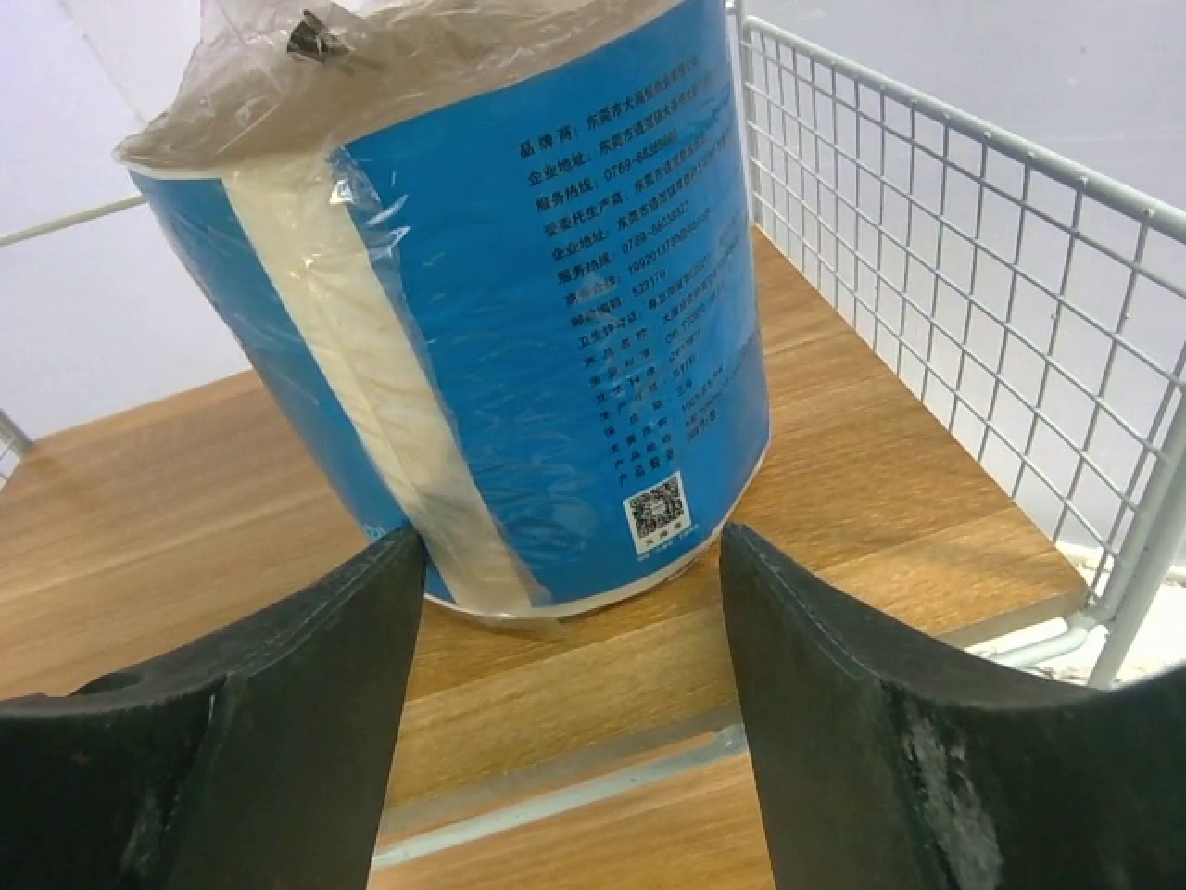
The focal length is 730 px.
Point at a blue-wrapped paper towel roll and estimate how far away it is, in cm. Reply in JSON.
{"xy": [464, 230], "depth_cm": 9.7}
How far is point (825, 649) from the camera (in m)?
0.082
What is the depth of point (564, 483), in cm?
12.8
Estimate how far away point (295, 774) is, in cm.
8.7
